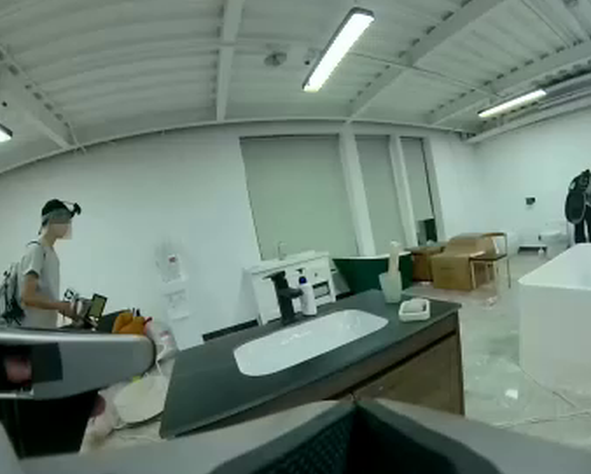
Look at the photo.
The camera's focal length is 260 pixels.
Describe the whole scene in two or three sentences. A large white room holds a vanity with a dark countertop, a white sink and a black faucet, with a bottle, a cup and a small white dish-like item on top. Cardboard boxes and other furniture stand near the back wall, and a white tub-like fixture is on the right. A person in a cap stands on the left, and another figure in dark clothing is partly visible at the right edge.
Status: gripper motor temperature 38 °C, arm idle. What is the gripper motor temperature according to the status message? The gripper motor temperature is 38 °C.
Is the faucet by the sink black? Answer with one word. Yes
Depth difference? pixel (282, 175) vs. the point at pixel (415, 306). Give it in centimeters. 315
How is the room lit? The room is lit by long, bright light fixtures on the ceiling.
